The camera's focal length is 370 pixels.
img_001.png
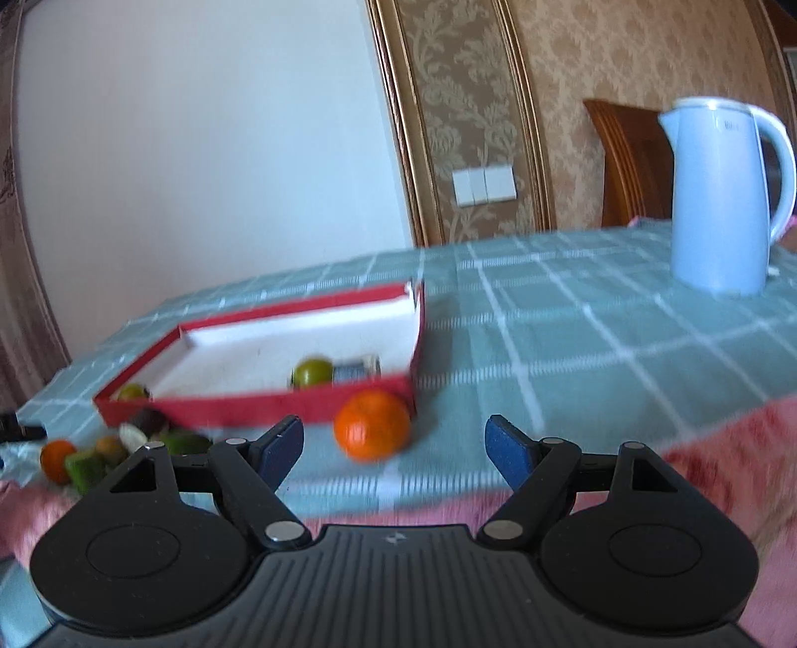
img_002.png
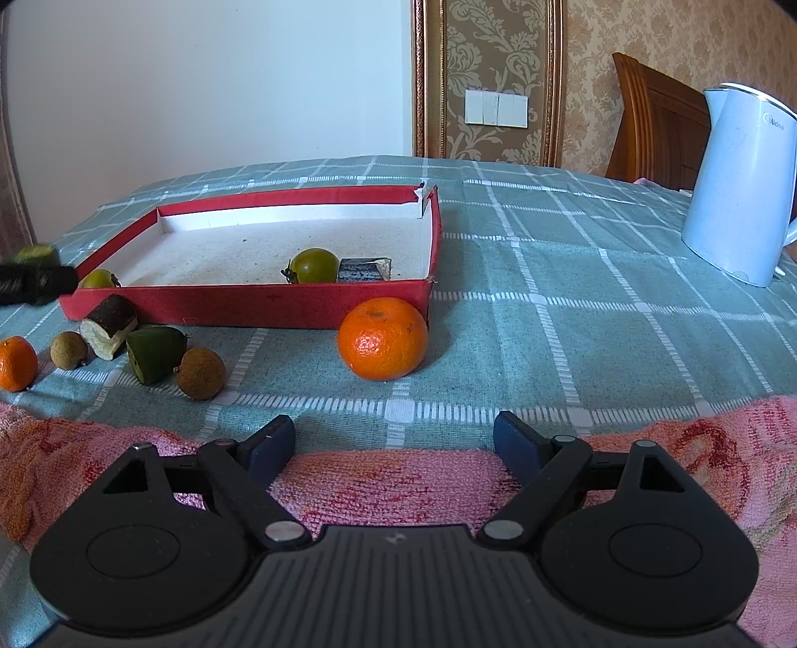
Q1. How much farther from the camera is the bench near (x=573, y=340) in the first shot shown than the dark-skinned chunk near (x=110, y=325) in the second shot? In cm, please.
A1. 10.3 cm

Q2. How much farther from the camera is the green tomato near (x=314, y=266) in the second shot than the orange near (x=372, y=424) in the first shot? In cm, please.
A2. 3.3 cm

